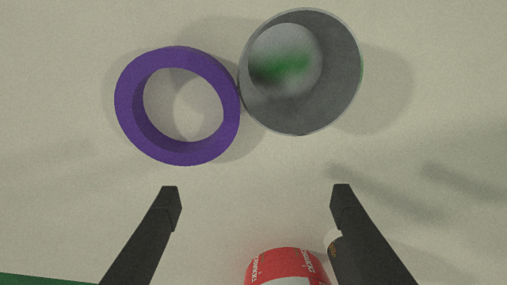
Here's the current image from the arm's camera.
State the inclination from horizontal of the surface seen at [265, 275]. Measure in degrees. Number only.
84

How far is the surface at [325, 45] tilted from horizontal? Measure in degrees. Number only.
84

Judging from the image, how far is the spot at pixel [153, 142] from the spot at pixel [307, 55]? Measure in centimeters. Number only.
15.4

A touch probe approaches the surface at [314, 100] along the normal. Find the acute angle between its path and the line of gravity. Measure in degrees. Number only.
84

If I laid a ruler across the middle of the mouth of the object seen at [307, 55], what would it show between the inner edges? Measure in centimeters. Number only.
7.6

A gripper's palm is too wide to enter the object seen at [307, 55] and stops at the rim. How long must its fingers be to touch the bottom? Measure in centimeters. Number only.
6.0

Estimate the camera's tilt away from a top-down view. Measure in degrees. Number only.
26

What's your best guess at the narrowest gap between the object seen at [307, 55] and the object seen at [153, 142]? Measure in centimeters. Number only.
1.1

